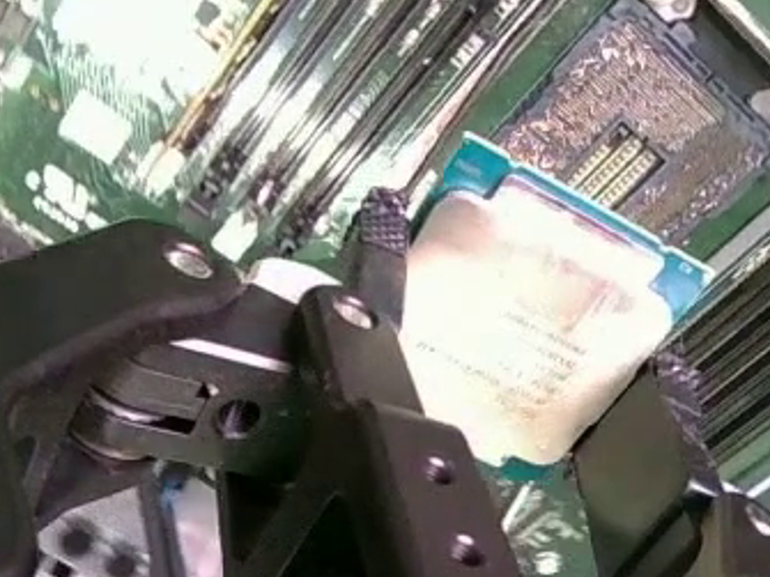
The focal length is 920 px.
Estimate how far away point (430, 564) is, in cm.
7.4
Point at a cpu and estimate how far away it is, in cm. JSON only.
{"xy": [548, 327], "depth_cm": 14.3}
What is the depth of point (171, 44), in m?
0.194
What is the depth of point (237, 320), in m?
0.107
